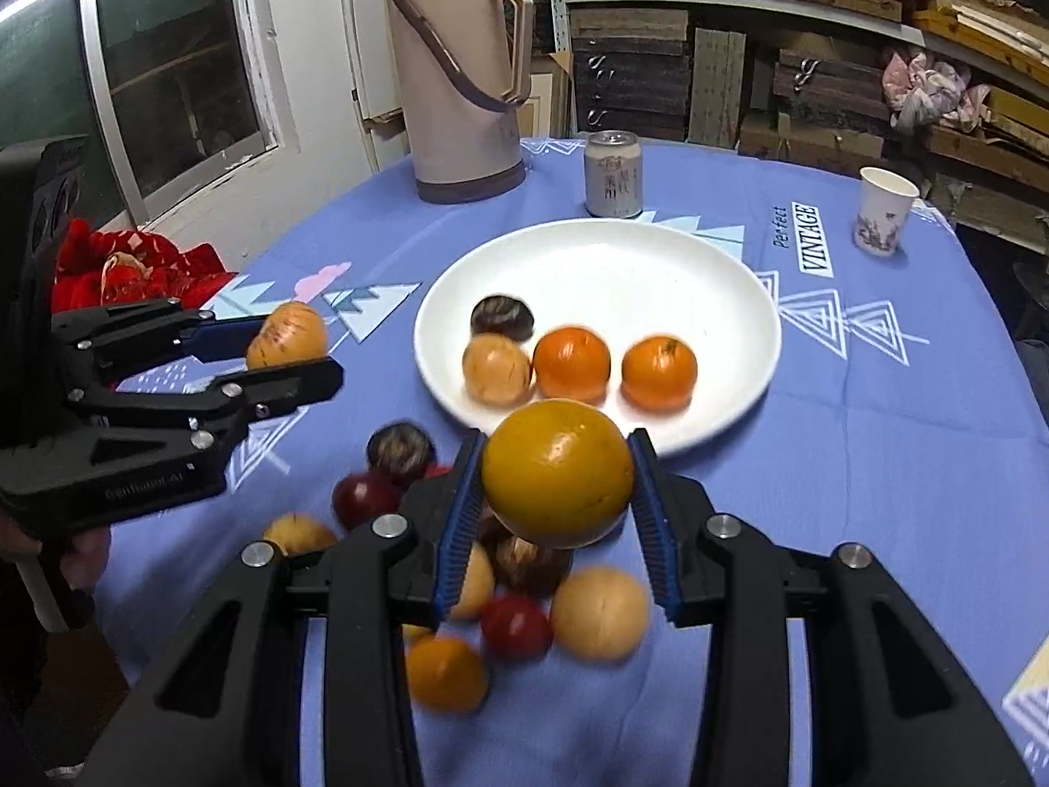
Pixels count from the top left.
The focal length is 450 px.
Q: What gripper opening do I need for the round orange fruit @ <661, 369>? (Unit: centimeters)
A: 4.5
Q: If I'm looking through this camera, how far away is the round orange fruit @ <661, 369>? (Unit: centimeters)
A: 25.1
Q: Find the depth of the white plate. (Unit: centimeters)
A: 38.0
Q: How far is the plain orange-yellow fruit @ <555, 464> from me, looking through this camera? (Unit: centimeters)
A: 9.6
